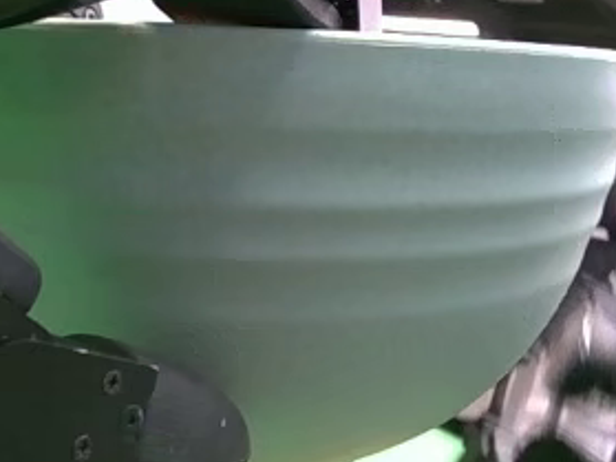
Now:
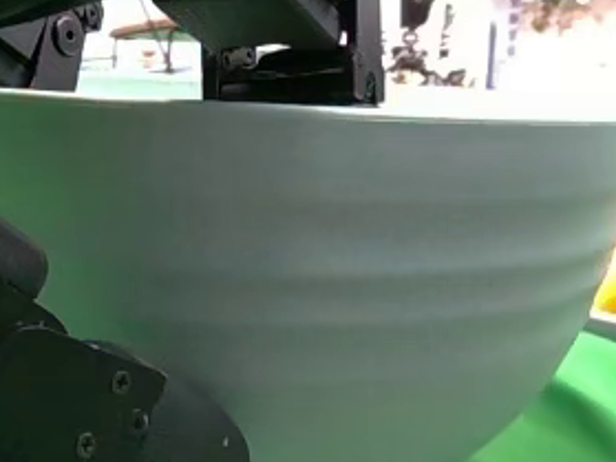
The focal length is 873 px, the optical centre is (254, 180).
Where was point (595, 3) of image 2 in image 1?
hidden
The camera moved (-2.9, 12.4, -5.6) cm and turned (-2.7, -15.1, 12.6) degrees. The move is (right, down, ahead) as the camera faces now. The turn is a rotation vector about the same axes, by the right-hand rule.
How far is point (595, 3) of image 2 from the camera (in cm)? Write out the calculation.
In image 1: hidden, so can't triangulate
Depth by eye ≈ 567.0 cm
